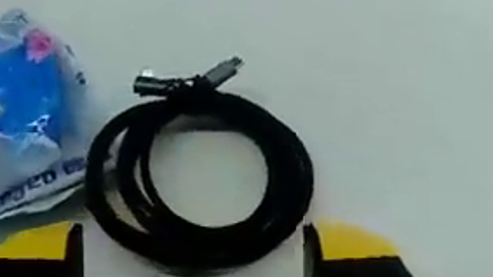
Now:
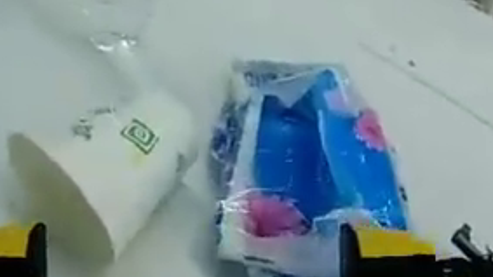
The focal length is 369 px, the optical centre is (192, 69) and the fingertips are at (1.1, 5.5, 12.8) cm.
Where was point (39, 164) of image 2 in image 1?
out of view
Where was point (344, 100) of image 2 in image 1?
[4, 38]
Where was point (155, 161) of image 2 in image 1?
out of view
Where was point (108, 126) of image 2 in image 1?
out of view
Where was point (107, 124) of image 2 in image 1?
out of view
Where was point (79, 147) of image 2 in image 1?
out of view
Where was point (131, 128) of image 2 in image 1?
out of view
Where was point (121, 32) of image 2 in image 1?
out of view
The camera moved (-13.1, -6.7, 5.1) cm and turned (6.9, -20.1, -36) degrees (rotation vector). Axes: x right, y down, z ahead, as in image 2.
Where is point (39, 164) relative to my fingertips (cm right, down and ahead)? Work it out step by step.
In image 1: out of view, so can't triangulate
Depth by eye ≈ 15.5 cm
Right of the camera ≈ -7.0 cm
Down from the camera ≈ 4.4 cm
From the fingertips = (right, down, depth) − fingertips = (-7.0, 4.4, 15.5) − (1.1, 5.5, 12.8) = (-8.1, -1.1, 2.7) cm
Would closing now pinch that exact spot? no
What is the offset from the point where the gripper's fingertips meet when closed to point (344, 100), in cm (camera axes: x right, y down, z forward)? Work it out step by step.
In image 1: (4, 38)
Lens distortion: too large to triangulate
Depth by eye ≈ 24.5 cm
Right of the camera ≈ 10.7 cm
Down from the camera ≈ 2.2 cm
From the fingertips = (right, down, depth) − fingertips = (10.7, 2.2, 24.5) − (1.1, 5.5, 12.8) = (9.6, -3.3, 11.7) cm
Would closing now pinch that exact spot? no
